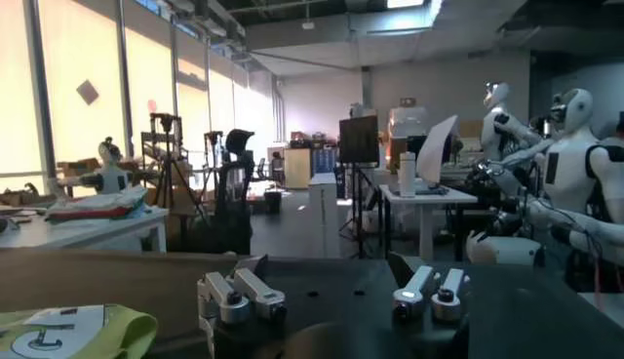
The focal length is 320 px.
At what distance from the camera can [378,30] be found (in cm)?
615.6

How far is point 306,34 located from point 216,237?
579.2 centimetres

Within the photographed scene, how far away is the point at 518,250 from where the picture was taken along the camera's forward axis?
7.971 feet

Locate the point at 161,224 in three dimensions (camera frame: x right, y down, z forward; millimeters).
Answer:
(-657, 171, 1380)

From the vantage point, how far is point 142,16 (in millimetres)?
5535

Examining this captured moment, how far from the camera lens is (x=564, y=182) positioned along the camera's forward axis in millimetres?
1540

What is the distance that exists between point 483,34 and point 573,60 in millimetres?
2758

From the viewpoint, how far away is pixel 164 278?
23.52 inches

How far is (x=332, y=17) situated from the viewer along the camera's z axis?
21.189 ft

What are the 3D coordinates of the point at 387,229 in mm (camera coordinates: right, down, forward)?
(510, 307, 2217)

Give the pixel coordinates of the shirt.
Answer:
(73, 330)

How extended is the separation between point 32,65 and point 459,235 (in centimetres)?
503.9

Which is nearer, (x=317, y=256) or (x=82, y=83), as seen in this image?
(x=317, y=256)

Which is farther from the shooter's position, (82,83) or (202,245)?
(82,83)

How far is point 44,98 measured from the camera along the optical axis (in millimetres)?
3966

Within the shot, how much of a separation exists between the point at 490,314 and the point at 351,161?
1.942m

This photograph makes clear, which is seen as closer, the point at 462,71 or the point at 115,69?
the point at 115,69

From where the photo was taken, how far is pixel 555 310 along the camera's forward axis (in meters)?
0.434
